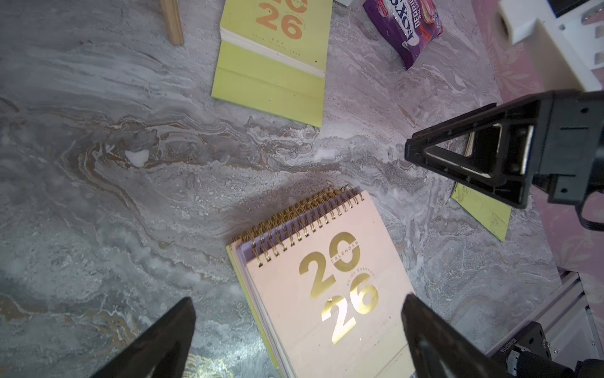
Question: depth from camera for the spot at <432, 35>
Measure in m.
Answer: roughly 0.399m

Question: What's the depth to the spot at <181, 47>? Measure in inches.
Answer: roughly 10.3in

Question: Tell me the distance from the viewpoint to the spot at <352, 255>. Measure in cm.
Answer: roughly 22.0cm

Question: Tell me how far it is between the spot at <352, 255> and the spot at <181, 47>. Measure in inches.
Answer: roughly 12.1in

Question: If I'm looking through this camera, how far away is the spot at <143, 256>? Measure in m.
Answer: roughly 0.215m

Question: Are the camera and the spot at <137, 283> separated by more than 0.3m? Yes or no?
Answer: no

